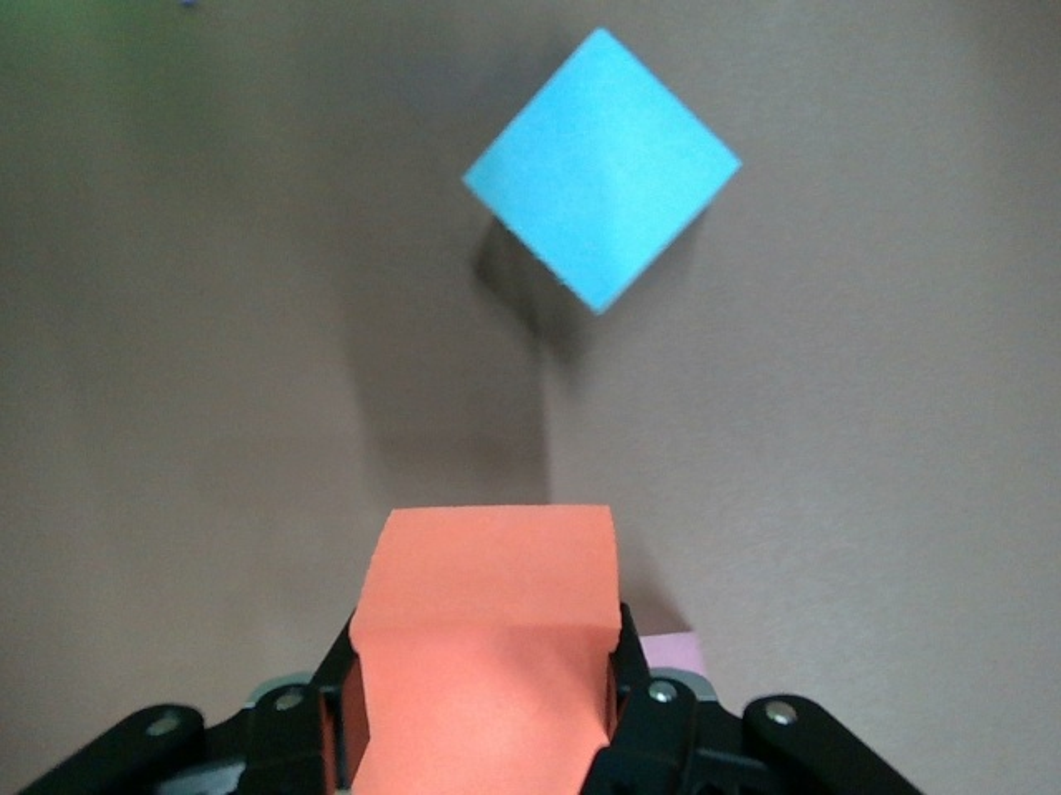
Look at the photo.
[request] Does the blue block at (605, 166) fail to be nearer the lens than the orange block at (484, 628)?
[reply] yes
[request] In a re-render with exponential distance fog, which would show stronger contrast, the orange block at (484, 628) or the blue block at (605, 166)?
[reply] the orange block
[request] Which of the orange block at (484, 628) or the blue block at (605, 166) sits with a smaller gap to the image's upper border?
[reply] the blue block
